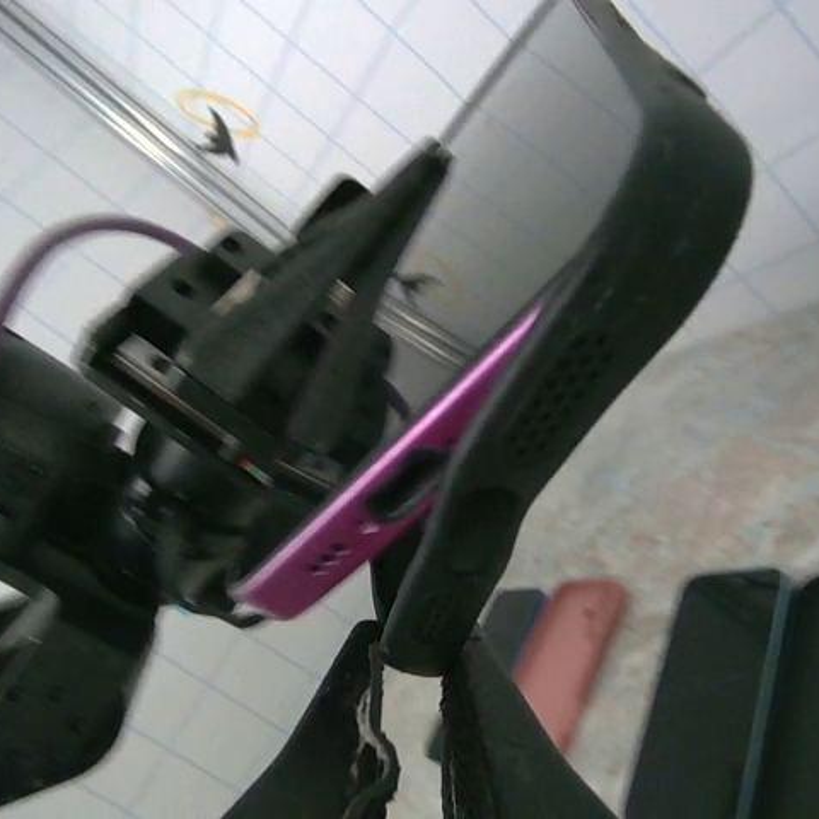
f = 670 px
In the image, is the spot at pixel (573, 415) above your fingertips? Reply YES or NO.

YES.

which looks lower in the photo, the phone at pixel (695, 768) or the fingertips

In the photo, the phone at pixel (695, 768) appears lower than the fingertips.

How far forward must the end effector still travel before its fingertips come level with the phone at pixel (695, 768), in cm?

Around 14.6 centimeters to go.

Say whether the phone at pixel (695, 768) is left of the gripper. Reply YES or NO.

NO.

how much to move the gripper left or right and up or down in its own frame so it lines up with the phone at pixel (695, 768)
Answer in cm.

Shift 13.9 centimeters to the right and 22.7 centimeters down.

